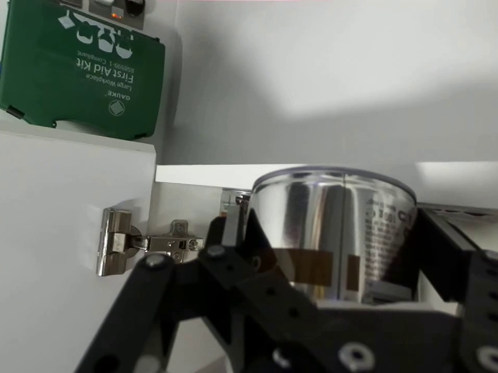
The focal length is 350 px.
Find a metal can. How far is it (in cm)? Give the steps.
Pixel: (334, 213)
Endpoints: (262, 232), (405, 237)
Apparent size = √((405 − 262)² + (237 − 232)²) = 143 px
Physical size ≈ 5.6 cm
Distance = focal length × physical size / apparent size = 350 × 5.6 / 143 = 13.7 cm
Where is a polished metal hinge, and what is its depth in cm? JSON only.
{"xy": [122, 241], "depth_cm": 35.6}
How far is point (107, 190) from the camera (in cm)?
36.0
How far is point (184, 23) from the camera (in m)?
1.005
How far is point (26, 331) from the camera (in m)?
0.326
